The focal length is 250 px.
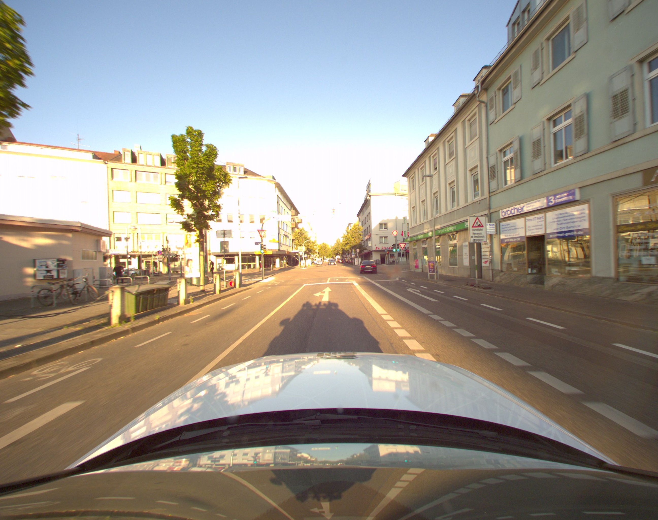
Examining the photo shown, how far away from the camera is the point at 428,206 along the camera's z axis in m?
23.0

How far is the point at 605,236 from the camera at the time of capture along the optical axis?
8.19 m

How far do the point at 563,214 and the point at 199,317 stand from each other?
16207 millimetres

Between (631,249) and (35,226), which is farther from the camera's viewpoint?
(35,226)

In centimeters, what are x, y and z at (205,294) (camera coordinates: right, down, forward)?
(-614, 172, 1179)

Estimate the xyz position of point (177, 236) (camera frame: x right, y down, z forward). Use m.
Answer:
(-25.02, -3.48, 39.35)

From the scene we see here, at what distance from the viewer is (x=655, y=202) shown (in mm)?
7930

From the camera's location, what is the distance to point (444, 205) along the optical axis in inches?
777

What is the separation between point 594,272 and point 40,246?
24.8 m

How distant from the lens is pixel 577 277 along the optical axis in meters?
9.09

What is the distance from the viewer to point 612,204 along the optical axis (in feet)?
26.1

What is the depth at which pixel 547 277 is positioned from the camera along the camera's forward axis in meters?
10.4

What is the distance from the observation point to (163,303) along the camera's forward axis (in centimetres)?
924

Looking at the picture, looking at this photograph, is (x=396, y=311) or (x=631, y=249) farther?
(x=631, y=249)

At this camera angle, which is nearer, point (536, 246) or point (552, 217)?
point (552, 217)

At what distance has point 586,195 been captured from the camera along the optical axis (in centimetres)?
878

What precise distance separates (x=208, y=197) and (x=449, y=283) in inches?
524

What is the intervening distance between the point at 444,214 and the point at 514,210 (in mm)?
7812

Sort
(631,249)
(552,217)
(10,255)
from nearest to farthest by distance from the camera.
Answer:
(631,249) → (552,217) → (10,255)

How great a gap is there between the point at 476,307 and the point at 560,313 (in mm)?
1972

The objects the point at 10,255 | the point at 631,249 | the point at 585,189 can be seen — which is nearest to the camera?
the point at 631,249

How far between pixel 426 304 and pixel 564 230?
29.9 feet

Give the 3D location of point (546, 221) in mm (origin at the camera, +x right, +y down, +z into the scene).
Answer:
(9026, -1541, 10452)
